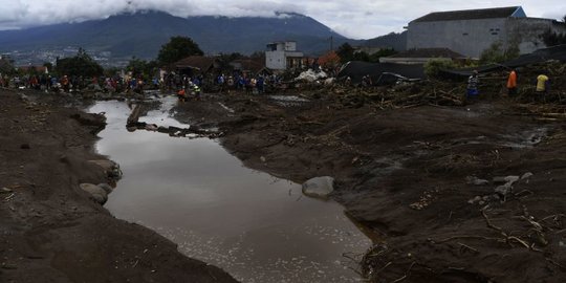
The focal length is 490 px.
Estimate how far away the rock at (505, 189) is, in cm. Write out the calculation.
Opposite edges: (495, 190), (512, 183)
True size ≈ 40.5 cm
Apparent size = √((512 - 495)² + (190 - 183)²) = 18 px
Distance = focal length · true size / apparent size = 490 · 40.5 / 18 = 1102.5 cm
